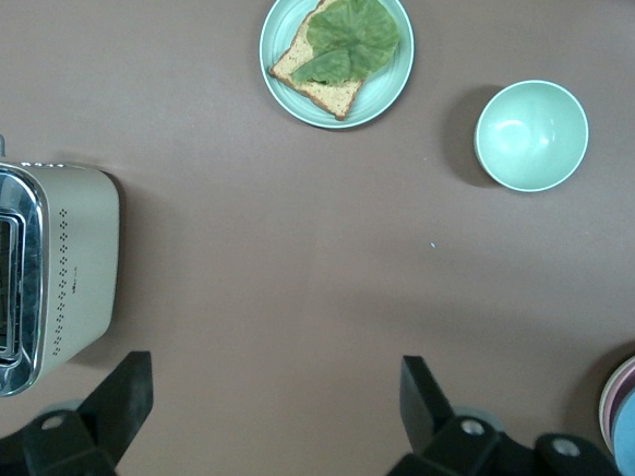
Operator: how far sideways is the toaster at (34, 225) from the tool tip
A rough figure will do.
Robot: left 27 cm
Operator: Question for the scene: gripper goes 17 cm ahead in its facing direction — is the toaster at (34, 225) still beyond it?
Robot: yes
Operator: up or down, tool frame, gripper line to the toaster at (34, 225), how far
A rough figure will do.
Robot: up 3 cm
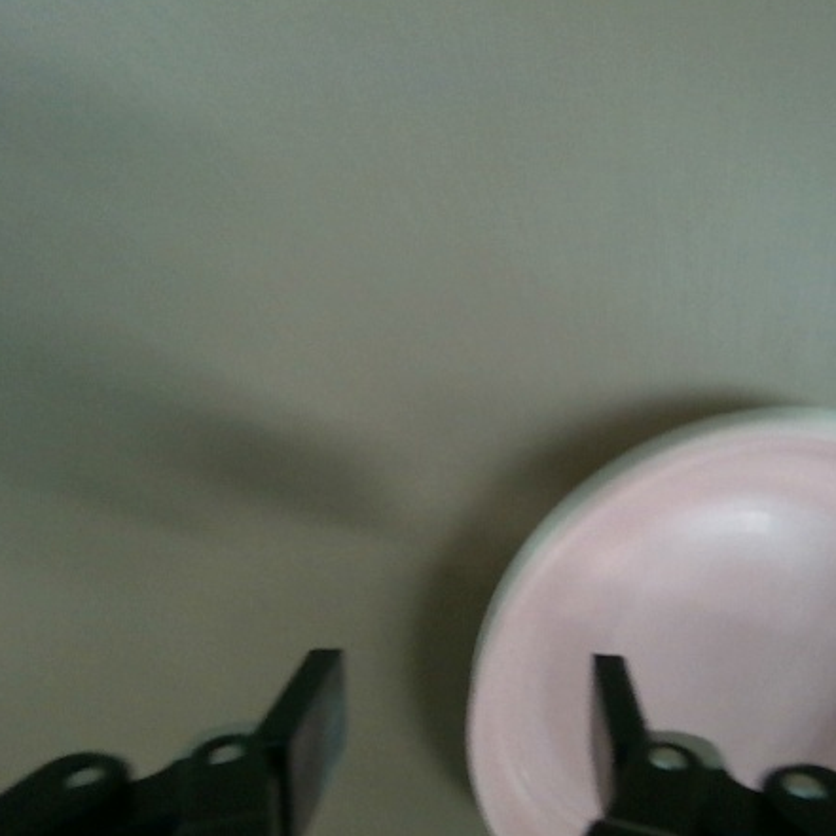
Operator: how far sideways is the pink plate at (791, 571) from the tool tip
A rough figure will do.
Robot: right 11 cm
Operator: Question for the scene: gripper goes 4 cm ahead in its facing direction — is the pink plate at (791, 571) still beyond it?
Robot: yes
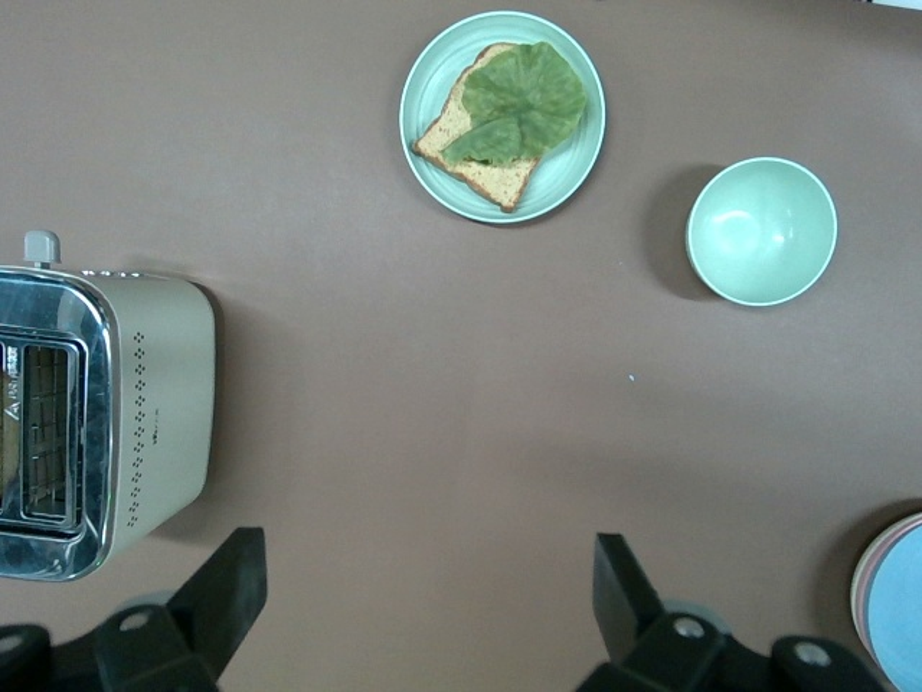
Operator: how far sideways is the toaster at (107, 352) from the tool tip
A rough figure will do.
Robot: left 27 cm
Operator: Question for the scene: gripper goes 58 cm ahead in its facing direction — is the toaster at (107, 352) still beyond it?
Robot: no
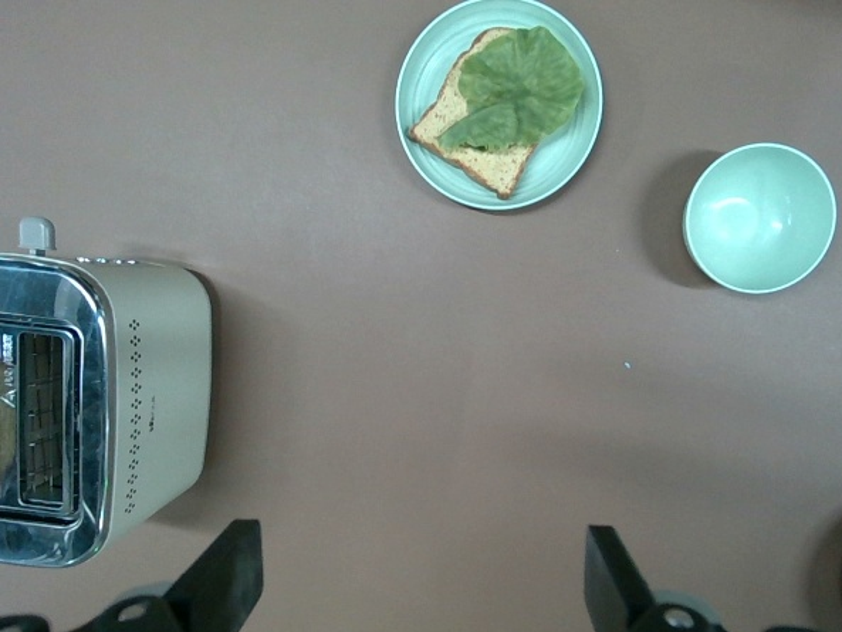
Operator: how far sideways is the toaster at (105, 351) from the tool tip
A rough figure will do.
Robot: left 26 cm
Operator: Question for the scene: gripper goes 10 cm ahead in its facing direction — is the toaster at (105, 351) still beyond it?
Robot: yes
